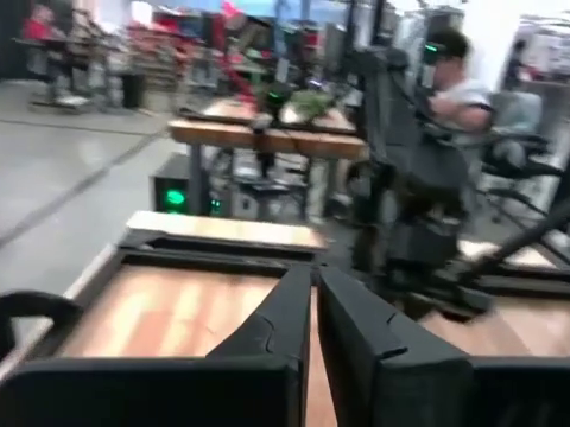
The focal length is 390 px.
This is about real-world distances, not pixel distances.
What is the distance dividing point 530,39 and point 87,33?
492.3cm

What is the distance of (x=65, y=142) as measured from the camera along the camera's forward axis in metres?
3.729

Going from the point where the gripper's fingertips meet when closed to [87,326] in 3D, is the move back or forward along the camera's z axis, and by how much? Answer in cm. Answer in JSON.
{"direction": "forward", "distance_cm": 31.7}

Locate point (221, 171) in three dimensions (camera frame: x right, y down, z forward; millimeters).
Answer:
(-402, -266, 2436)

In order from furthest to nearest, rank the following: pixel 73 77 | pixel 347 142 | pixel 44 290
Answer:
pixel 73 77
pixel 44 290
pixel 347 142

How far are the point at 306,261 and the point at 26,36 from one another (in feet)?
18.838

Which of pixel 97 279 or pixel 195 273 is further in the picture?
pixel 195 273

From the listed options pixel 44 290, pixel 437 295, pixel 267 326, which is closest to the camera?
pixel 267 326

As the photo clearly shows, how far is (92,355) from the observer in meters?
0.389

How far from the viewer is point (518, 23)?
3.605m

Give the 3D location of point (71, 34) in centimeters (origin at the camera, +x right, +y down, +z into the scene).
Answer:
(-260.8, -218.6, 466.9)

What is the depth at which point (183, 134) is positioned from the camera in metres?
1.471

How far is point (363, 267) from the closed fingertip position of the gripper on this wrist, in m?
0.457

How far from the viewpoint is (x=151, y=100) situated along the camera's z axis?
5222mm

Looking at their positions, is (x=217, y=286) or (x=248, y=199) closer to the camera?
(x=217, y=286)

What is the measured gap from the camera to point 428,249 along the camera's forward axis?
39.4cm

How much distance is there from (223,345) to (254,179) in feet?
8.156

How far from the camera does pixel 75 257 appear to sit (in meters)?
1.976

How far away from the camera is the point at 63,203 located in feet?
8.321

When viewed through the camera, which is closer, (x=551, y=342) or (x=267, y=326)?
(x=267, y=326)

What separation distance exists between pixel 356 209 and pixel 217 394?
50.2cm

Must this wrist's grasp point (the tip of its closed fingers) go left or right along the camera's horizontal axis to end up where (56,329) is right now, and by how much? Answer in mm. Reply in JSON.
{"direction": "left", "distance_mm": 251}

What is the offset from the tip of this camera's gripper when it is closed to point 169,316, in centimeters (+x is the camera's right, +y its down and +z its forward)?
(-14.8, 10.3, 34.8)

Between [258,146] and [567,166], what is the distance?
251.0cm

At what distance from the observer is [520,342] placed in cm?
47.4

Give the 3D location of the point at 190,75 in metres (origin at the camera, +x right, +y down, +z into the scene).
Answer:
(-1.273, -1.863, 5.177)

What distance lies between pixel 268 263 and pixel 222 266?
6.7 cm
